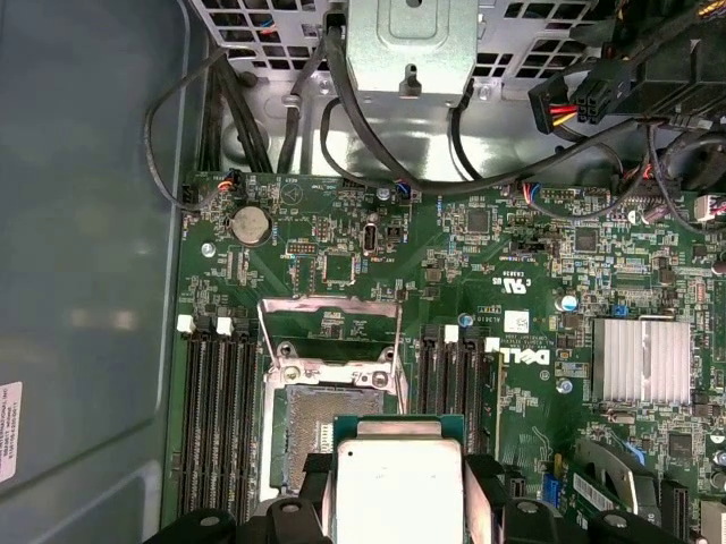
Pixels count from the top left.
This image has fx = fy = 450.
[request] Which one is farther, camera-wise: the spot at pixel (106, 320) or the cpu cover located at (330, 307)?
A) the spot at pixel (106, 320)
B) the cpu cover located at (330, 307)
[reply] B
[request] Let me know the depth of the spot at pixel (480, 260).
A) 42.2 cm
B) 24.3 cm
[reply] B
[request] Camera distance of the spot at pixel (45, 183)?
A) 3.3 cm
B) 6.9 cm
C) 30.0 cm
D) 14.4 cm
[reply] D
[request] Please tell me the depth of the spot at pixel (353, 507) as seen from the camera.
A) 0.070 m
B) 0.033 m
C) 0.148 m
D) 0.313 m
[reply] C
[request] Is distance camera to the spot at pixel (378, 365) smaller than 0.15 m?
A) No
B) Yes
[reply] A
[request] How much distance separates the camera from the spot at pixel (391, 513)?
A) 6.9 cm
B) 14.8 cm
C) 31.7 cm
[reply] B
